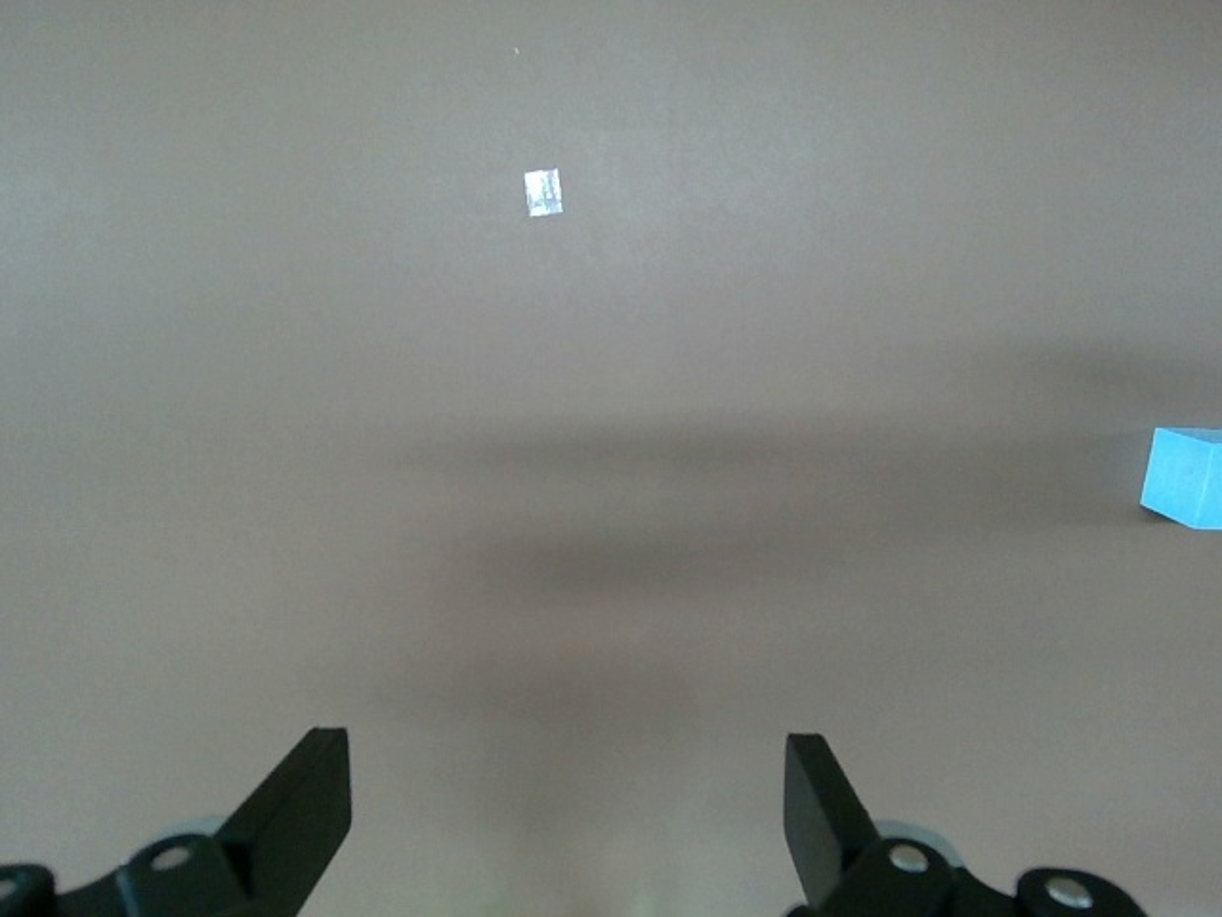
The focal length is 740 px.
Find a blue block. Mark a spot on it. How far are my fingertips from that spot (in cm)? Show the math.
Where the fingertips would meet: at (570, 746), depth ≈ 16.4 cm
Blue block: at (1180, 491), depth ≈ 53.2 cm
Ahead = object depth − fingertip depth = 53.2 − 16.4 = 36.8 cm
Right of the fingertips ≈ 42.0 cm
Down from the fingertips ≈ -4.4 cm
Total distance = √(ahead² + right² + down²) = √(36.8² + 42.0² + (-4.4)²) = 56.0 cm
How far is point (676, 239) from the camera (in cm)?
52.7
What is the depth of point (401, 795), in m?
0.654
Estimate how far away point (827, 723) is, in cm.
61.9
